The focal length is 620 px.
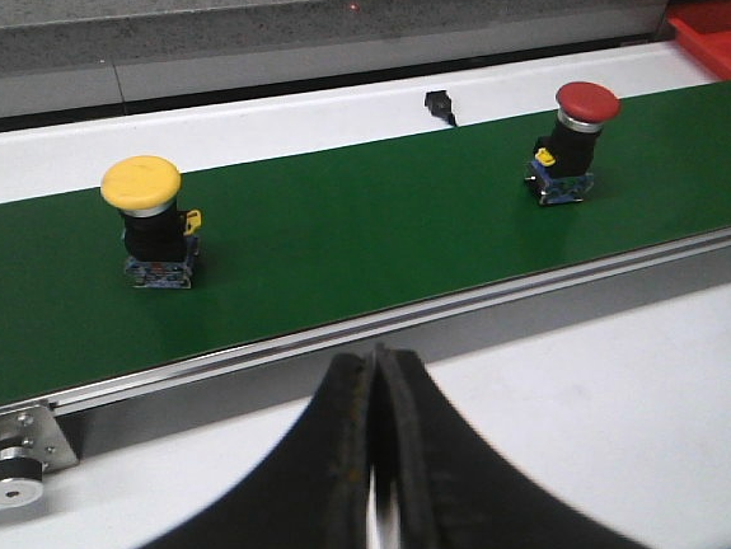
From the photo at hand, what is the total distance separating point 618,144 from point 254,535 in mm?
462

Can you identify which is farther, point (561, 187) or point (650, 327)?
point (650, 327)

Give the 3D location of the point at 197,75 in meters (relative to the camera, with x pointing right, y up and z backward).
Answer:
(-0.154, 0.183, -0.570)

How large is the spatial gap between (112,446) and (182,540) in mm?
341

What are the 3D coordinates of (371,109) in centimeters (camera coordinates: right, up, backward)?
(0.6, 16.0, -60.1)

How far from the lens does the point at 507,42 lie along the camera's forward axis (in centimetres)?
64.9

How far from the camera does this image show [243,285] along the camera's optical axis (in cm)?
36.3

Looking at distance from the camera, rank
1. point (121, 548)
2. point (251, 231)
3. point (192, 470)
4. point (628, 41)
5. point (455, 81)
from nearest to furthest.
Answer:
point (121, 548)
point (192, 470)
point (251, 231)
point (455, 81)
point (628, 41)

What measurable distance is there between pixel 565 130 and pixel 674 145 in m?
0.131

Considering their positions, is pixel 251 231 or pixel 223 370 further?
pixel 251 231

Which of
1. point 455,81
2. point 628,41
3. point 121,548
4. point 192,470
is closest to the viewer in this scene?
point 121,548

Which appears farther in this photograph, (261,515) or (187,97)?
(187,97)

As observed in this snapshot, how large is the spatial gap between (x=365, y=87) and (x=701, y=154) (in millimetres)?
315

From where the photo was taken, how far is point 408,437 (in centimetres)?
8.7

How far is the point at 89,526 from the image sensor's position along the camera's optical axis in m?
0.341

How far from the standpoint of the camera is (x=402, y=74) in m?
0.639

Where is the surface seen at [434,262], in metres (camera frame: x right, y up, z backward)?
(0.042, 0.007, -0.381)

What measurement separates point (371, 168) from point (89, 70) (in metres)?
0.278

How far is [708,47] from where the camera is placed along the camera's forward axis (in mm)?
657

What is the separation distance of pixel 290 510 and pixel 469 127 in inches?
17.09

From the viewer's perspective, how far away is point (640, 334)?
436 mm

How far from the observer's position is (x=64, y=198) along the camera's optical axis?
40.2cm

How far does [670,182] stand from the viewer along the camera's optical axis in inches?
17.14
